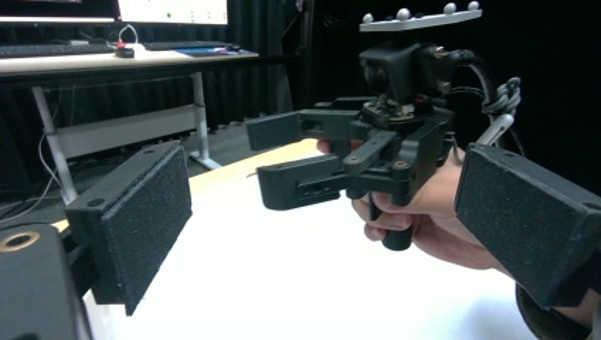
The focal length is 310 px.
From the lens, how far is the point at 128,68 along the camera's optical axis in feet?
3.56

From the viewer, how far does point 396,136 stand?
0.586 feet

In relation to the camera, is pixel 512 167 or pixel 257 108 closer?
pixel 512 167

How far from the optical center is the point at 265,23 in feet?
7.98

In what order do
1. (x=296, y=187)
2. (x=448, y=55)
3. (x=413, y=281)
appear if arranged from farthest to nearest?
(x=413, y=281)
(x=448, y=55)
(x=296, y=187)

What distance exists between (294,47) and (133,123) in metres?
0.99

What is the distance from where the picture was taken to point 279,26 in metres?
2.53

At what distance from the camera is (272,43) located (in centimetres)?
255.1

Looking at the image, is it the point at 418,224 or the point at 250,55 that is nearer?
the point at 418,224

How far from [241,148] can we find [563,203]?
232.0 cm

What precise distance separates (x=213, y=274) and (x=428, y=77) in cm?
31.0

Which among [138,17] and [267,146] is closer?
[267,146]

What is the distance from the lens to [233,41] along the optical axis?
2.28m

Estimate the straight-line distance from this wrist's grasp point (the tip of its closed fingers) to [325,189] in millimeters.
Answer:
43

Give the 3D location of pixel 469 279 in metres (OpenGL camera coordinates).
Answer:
(0.205, -0.133, -0.371)

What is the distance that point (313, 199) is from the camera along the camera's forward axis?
6.12 inches

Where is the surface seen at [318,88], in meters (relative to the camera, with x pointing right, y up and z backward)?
(0.085, 0.399, -1.497)

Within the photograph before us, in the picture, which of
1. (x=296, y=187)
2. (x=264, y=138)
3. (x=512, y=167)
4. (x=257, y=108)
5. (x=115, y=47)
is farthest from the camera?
(x=257, y=108)

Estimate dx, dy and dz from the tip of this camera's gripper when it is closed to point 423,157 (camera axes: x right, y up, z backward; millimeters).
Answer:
(55, 9, -51)

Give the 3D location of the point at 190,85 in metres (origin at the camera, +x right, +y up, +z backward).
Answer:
(-0.807, 0.622, -2.250)

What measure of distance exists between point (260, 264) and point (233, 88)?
235.6 cm

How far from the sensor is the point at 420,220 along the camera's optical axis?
0.25 m

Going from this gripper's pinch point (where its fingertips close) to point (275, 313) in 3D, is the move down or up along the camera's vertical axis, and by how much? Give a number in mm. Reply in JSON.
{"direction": "down", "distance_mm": 146}

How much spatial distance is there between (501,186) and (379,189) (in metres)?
0.07

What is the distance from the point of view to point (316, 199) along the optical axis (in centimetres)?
15.6

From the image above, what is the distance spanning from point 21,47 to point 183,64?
0.64 meters

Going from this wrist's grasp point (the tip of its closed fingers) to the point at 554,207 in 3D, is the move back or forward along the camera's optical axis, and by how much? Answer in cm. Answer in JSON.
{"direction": "back", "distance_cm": 4.4}
